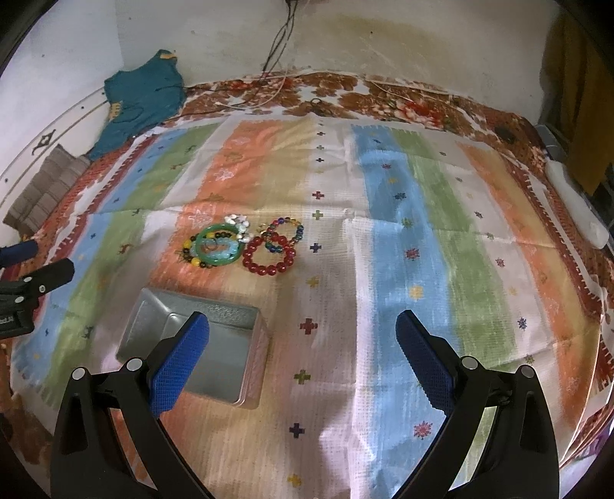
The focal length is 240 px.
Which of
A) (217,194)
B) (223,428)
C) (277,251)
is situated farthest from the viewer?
(217,194)

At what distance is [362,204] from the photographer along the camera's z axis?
37.7 cm

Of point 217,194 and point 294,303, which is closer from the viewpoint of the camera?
point 294,303

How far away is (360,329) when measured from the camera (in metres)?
0.246

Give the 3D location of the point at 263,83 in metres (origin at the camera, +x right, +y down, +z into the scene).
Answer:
(-0.171, -0.677, 0.769)

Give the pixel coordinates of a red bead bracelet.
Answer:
(269, 256)

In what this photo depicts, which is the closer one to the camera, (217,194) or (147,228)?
(147,228)

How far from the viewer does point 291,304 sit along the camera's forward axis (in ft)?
0.903

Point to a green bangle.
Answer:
[218, 250]

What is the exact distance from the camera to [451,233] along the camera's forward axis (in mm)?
339

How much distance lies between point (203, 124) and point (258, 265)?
57.7cm

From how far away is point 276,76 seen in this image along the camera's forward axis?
77.1cm

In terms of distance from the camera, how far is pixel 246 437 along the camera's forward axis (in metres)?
0.173

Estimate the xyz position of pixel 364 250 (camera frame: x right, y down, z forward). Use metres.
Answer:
(0.080, 0.000, 0.318)

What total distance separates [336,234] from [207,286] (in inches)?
7.57

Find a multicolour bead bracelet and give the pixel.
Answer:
[284, 229]

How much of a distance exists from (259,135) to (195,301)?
466 millimetres

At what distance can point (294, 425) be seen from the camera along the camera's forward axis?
7.05 inches

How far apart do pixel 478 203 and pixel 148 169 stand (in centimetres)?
77.6

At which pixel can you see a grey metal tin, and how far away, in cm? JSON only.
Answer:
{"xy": [226, 334], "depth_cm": 24.7}

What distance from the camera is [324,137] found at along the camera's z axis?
516mm
